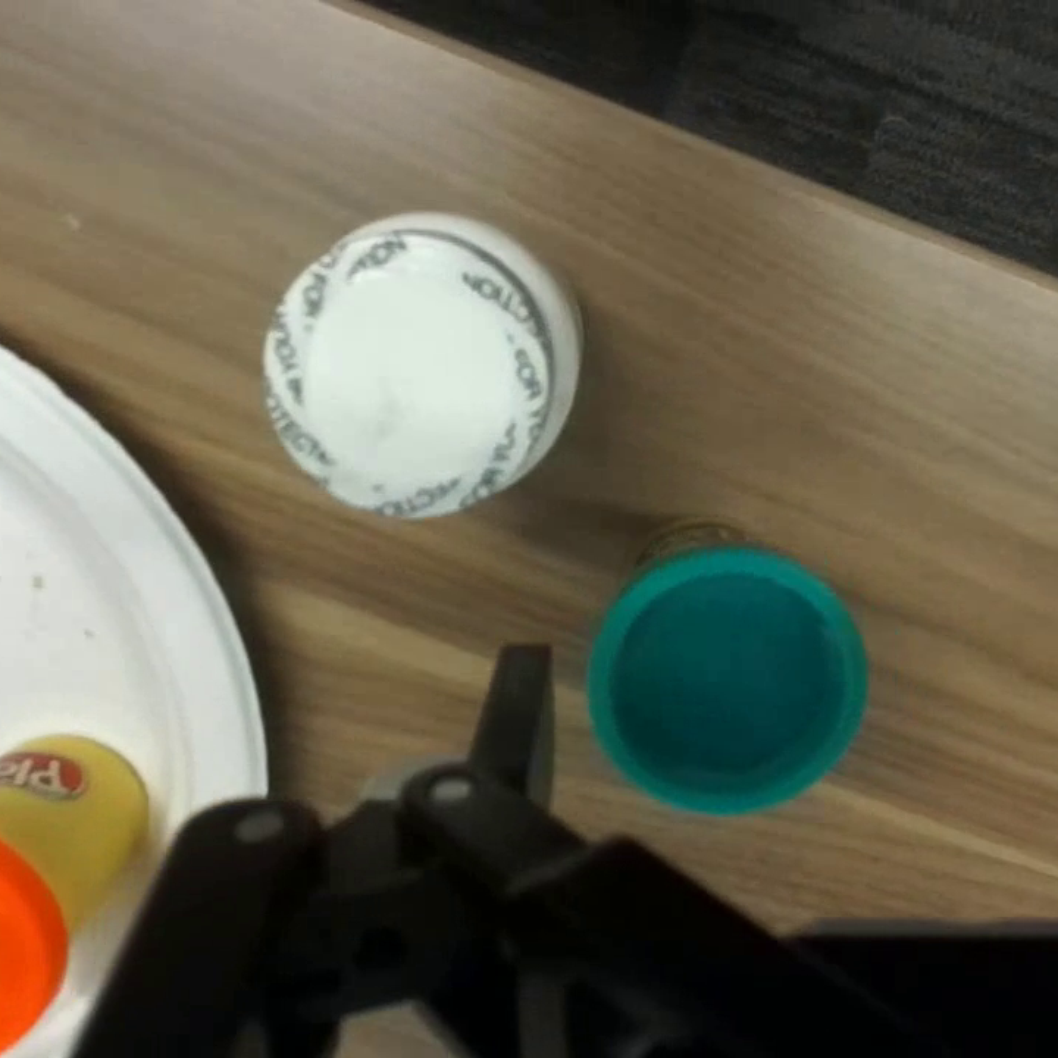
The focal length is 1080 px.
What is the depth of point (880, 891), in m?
0.269
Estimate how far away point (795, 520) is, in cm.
24.4
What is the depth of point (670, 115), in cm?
132.0
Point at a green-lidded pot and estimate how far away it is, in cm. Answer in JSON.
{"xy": [725, 681], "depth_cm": 19.9}
